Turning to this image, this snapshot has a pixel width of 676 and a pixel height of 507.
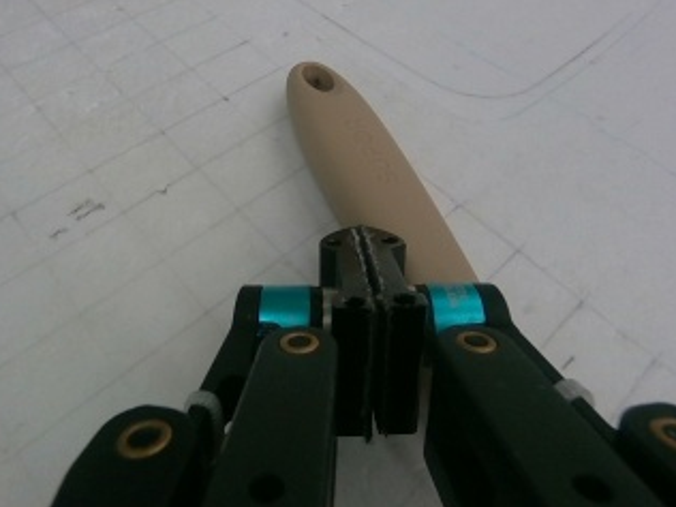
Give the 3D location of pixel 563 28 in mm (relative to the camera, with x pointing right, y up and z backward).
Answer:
(86, 86, -181)

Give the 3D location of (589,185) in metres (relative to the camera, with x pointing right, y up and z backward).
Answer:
(0.073, 0.020, -0.140)

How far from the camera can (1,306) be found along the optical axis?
10.6 cm

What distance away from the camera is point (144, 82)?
0.150 meters

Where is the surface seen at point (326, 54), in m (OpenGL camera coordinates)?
(-0.004, 0.070, -0.163)

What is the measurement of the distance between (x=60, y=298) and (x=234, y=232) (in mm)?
45

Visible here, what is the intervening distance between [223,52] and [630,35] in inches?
5.99

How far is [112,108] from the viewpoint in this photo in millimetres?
142

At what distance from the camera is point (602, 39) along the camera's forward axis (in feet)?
0.586

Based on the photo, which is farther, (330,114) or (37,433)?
(330,114)

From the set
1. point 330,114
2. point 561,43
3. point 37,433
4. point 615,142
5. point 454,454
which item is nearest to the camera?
point 454,454

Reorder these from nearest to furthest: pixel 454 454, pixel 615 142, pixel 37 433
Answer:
1. pixel 454 454
2. pixel 37 433
3. pixel 615 142

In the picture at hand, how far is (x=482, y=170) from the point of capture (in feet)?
0.458

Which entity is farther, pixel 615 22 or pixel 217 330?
pixel 615 22

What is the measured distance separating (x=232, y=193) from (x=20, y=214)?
5.7cm

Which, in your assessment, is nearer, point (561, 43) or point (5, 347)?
point (5, 347)

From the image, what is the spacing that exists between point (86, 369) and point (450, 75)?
142mm

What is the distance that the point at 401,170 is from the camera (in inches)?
4.13

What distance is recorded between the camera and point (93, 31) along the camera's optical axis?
16.2 cm

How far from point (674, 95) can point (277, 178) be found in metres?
0.139

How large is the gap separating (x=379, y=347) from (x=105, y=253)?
79 mm

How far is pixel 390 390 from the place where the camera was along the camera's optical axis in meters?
0.074

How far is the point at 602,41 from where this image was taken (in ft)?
0.584
